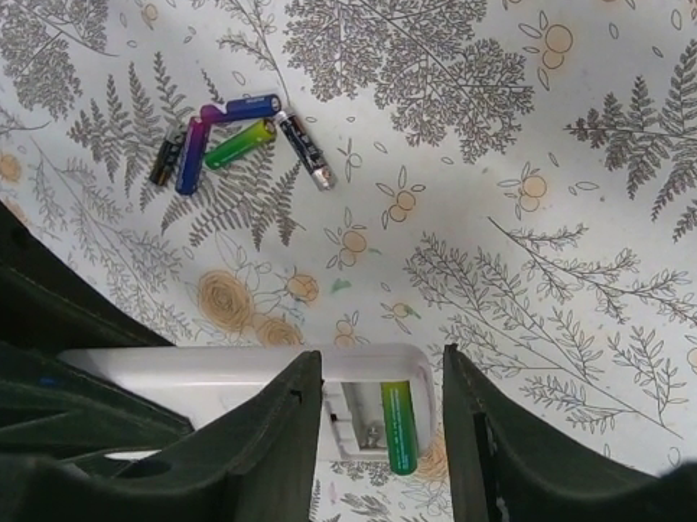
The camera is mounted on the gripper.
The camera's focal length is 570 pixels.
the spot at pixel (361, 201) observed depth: 28.3 centimetres
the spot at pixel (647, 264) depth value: 23.5 centimetres
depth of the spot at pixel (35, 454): 20.0 centimetres
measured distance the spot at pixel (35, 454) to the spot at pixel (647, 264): 24.9 centimetres
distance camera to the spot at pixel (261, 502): 7.8 centimetres
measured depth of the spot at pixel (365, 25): 25.5 centimetres
